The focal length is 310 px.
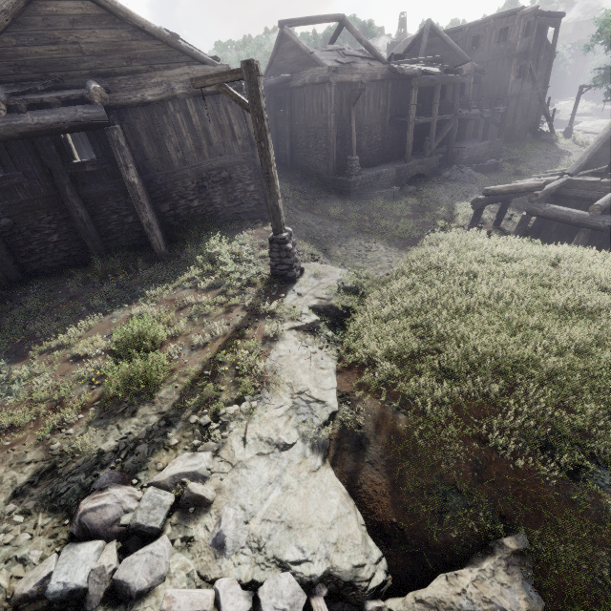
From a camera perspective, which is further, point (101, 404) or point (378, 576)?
point (101, 404)

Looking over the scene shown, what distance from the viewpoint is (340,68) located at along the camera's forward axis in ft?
60.7

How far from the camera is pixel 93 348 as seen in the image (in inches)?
255

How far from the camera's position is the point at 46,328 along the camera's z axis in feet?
24.1

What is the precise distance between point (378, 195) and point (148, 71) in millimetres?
13523

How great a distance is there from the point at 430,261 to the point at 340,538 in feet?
18.6

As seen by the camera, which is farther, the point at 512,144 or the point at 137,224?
the point at 512,144

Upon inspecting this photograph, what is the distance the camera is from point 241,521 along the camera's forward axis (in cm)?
358

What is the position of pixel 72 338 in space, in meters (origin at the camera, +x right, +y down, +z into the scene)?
(-5.21, 0.74, 6.82)

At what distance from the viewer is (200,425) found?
471cm

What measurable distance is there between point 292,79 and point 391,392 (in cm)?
2388

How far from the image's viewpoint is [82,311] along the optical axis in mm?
8133

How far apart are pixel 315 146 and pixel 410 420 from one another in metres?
21.2

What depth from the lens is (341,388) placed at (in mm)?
5422

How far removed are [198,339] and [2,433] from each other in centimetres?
332

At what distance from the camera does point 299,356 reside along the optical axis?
5.91 metres

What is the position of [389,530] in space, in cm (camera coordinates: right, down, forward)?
(106, 285, 387)

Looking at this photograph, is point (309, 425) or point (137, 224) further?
point (137, 224)

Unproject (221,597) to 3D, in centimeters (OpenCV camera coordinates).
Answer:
(-83, 291, 305)

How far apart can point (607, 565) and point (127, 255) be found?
1263 centimetres

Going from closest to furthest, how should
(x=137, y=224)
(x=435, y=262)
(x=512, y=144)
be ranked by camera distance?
(x=435, y=262), (x=137, y=224), (x=512, y=144)

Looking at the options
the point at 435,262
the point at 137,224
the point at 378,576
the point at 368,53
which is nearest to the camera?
the point at 378,576

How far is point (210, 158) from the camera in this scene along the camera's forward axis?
1193 centimetres
